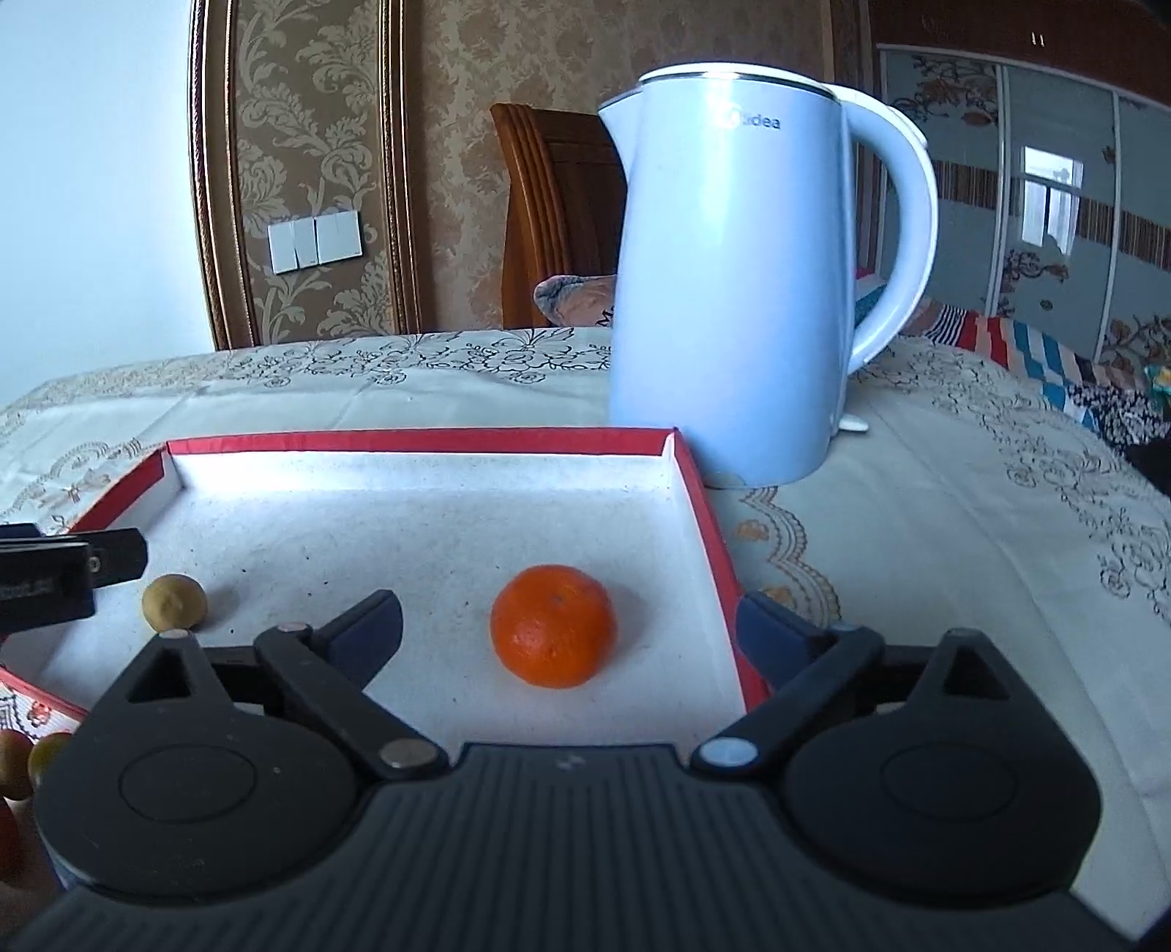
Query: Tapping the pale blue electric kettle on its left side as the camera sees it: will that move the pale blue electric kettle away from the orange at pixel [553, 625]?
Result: yes
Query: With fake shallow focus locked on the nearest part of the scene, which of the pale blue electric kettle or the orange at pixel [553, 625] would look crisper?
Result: the orange
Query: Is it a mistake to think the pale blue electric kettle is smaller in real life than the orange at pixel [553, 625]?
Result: yes
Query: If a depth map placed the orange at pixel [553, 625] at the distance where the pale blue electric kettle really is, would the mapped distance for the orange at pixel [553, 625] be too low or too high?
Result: too high
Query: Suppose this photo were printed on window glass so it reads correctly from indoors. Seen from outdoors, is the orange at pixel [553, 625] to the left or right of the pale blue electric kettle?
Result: right
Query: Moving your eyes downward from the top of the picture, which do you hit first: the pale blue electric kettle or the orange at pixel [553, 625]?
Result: the pale blue electric kettle
